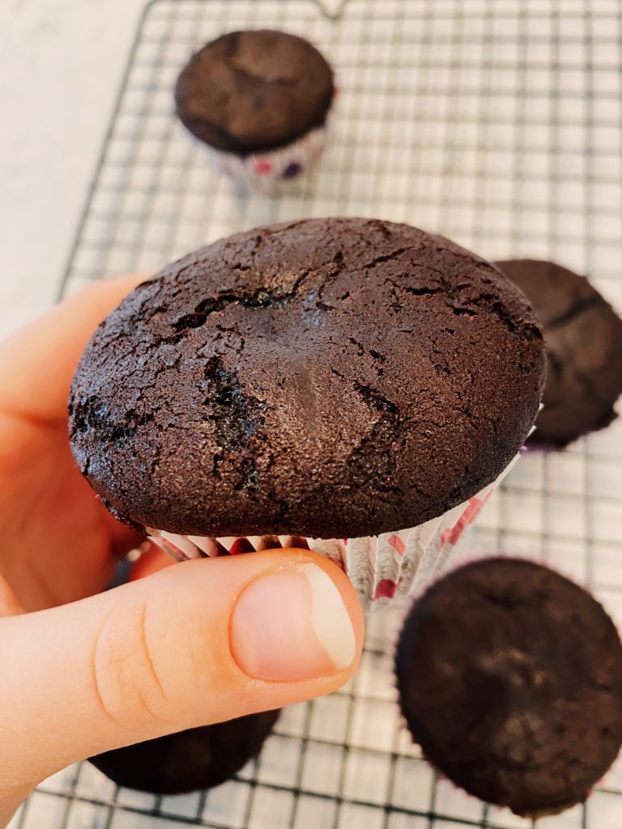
Question: What's the distance to the chocolate cupcake seen at (312,394) from the camera position? Reply in plain English.
Answer: The camera is 0.151 m from the chocolate cupcake seen at (312,394).

Question: Using depth, how far is the chocolate cupcake seen at (312,394) from the spot at pixel (287,347)? Reply in plain English.
Answer: It's about 0.010 m.

Question: What's the straight distance from the spot at pixel (214,567) over to the spot at pixel (470,321)? Reply in plain English.
Answer: That's roughly 0.058 m.

Question: What distance separates the spot at pixel (214,567) from the camera? Reply in plain English.
Answer: Roughly 0.158 m.

